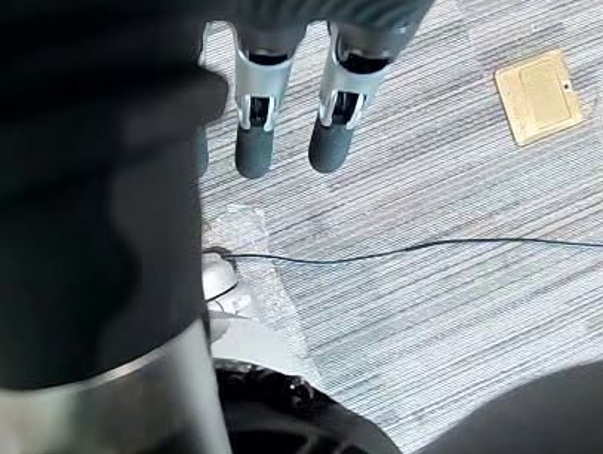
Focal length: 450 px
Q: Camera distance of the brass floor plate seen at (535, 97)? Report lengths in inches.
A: 30.8 inches
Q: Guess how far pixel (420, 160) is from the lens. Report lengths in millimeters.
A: 732 millimeters
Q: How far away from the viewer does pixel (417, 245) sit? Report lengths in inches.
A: 28.7 inches
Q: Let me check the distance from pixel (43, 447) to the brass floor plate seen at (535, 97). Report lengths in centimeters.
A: 84.8 centimeters
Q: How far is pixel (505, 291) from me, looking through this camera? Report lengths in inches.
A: 30.3 inches
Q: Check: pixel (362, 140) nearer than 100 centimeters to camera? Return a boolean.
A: true
